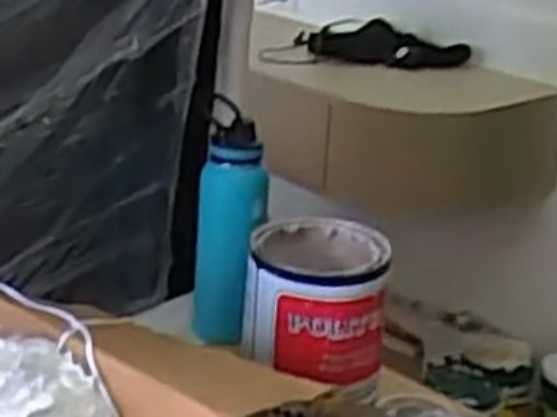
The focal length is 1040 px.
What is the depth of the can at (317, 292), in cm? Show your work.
Edge pixels: (316, 217), (317, 381)
Real size ≈ 19.2 cm
Size in the image = √((317 - 316)² + (381 - 217)²) = 164 px
Distance from the camera = focal length · real size / size in the image = 1040 · 19.2 / 164 = 121.8 cm
